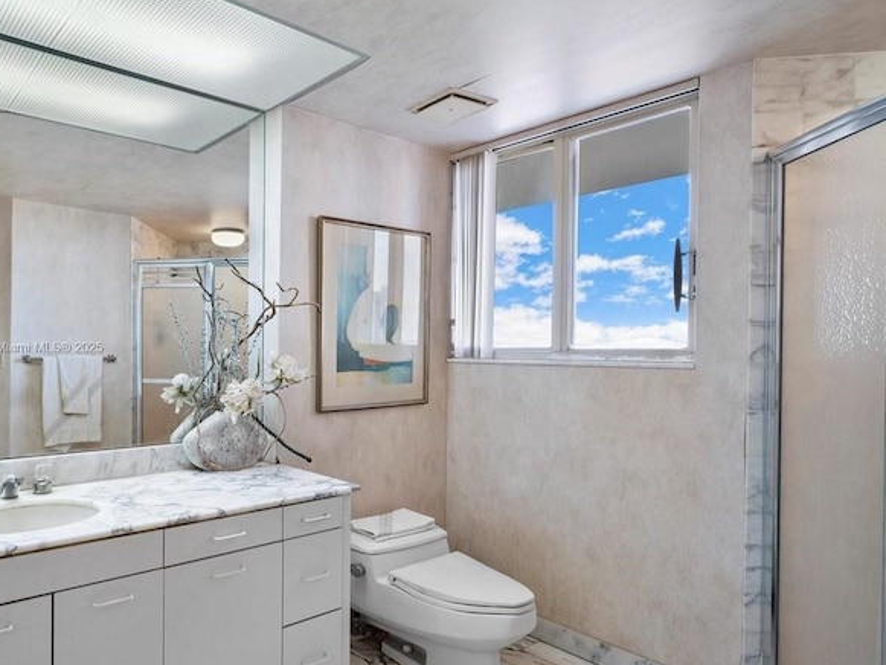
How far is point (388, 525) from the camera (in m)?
2.63
